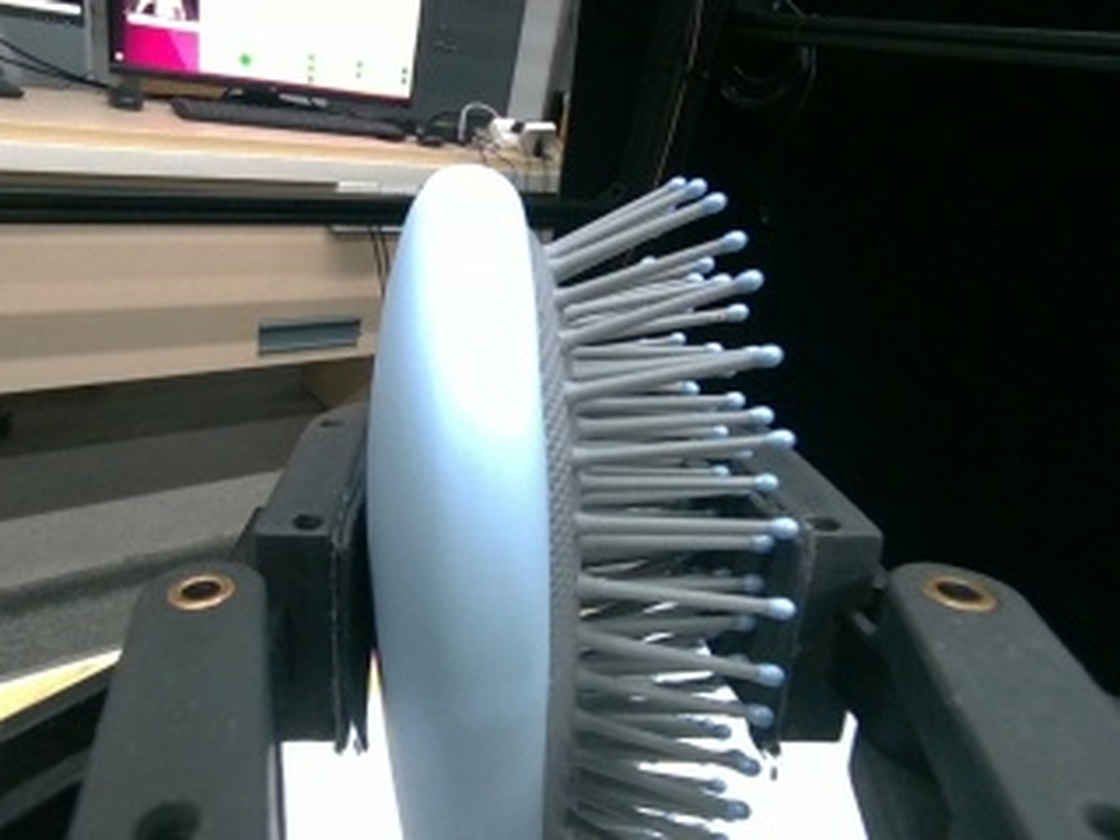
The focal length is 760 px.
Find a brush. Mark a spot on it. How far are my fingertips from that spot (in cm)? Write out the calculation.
Where the fingertips would meet: pixel (517, 469), depth ~ 11.4 cm
Brush: pixel (516, 404), depth ~ 7.3 cm
Ahead = object depth - fingertip depth = 7.3 - 11.4 = -4.1 cm
Right of the fingertips ~ -0.4 cm
Down from the fingertips ~ -0.9 cm
Total distance = sqrt(ahead**2 + right**2 + down**2) = sqrt((-4.1)**2 + (-0.4)**2 + (-0.9)**2) = 4.2 cm
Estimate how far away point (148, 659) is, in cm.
6.2
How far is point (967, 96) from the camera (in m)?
1.017
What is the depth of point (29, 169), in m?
1.042
